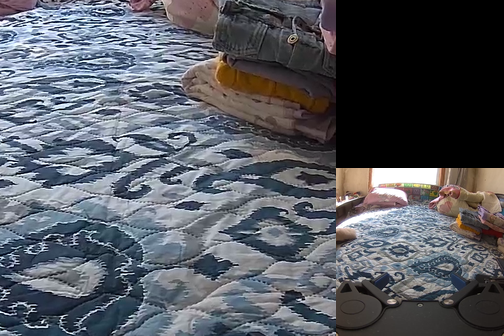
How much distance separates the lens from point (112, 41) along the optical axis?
3.305 ft

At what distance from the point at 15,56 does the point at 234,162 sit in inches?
23.65

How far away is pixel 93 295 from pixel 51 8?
1.30 m

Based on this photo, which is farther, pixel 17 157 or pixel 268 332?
pixel 17 157

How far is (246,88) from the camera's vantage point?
0.62m

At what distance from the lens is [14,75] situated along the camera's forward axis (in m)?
0.78

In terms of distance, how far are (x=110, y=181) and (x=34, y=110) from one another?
0.764 feet

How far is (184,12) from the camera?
3.755ft

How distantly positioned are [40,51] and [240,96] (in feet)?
1.66

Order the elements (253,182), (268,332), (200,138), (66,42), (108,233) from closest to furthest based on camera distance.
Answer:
(268,332)
(108,233)
(253,182)
(200,138)
(66,42)

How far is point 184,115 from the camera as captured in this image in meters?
0.65

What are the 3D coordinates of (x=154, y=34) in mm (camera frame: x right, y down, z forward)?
(-28, -350, 1082)

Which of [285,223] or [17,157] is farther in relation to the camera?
[17,157]

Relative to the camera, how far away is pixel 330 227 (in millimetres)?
431

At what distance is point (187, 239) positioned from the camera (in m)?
0.40

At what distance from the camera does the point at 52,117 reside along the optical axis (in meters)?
0.61

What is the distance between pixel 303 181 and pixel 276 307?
207 mm

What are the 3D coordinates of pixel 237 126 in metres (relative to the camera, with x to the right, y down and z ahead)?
(0.105, -0.064, 0.634)

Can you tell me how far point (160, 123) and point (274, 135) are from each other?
0.546ft

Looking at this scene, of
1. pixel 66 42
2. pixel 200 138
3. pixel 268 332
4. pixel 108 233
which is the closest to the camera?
pixel 268 332

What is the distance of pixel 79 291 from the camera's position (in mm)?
341

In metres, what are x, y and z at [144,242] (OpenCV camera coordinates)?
(-0.022, 0.068, 0.393)

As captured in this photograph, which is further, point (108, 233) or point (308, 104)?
point (308, 104)
